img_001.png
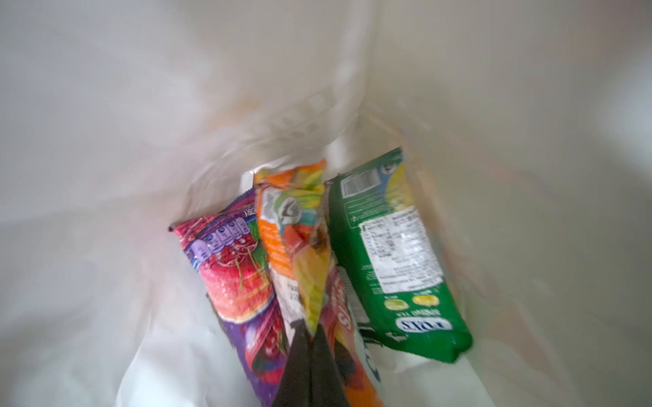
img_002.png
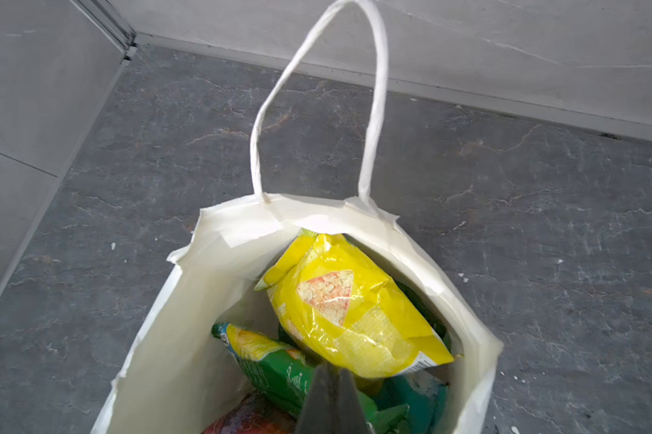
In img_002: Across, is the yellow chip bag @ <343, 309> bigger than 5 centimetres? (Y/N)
Y
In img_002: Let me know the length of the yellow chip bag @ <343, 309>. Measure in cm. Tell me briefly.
It's about 12.2 centimetres long.
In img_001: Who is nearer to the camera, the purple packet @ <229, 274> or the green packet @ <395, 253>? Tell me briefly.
The purple packet, I think.
